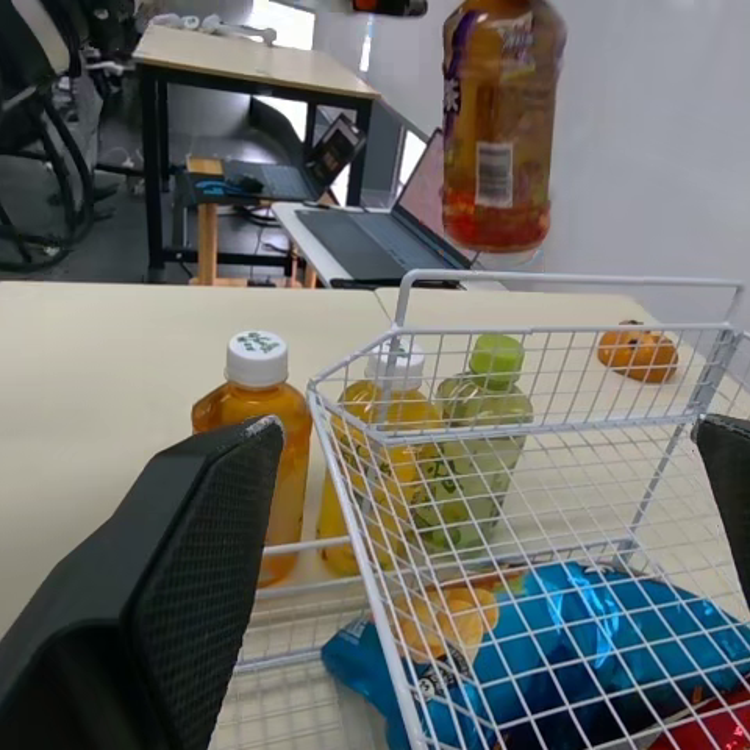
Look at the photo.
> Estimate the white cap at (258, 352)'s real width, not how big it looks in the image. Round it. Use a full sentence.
The breadth of the white cap at (258, 352) is about 1 inch.
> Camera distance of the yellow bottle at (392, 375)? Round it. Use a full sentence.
From the lens, the yellow bottle at (392, 375) is about 12 inches away.
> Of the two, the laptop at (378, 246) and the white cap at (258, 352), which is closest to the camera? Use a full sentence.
Weighing the laptop at (378, 246) against the white cap at (258, 352) for camera distance, the nearer is the white cap.
